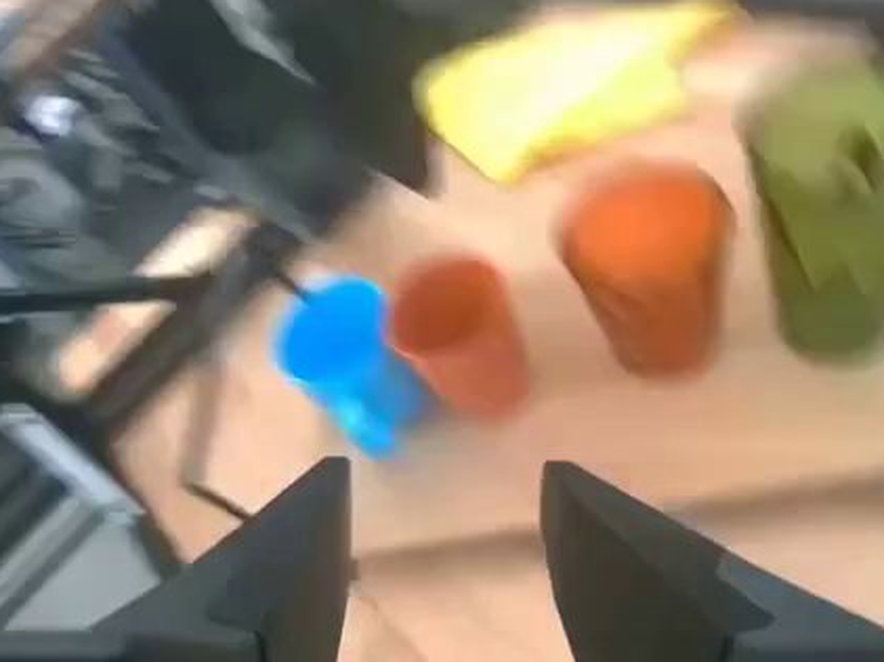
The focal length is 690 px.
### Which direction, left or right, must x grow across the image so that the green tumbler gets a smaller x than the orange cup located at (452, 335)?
left

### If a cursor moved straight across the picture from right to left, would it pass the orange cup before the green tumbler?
no

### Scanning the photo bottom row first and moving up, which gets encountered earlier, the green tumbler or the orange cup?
the orange cup

